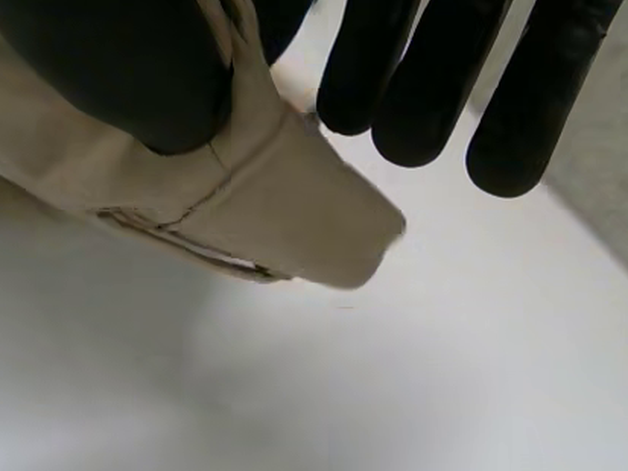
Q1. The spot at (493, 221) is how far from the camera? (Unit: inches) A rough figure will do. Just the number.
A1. 20

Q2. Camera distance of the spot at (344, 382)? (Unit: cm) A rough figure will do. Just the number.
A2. 30

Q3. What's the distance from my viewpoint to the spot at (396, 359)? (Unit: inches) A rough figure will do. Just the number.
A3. 13

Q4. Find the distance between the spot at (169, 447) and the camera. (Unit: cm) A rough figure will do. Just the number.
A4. 24

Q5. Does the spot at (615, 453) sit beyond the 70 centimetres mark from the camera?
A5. No.

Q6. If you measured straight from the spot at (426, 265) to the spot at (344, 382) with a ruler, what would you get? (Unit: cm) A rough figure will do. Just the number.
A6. 14

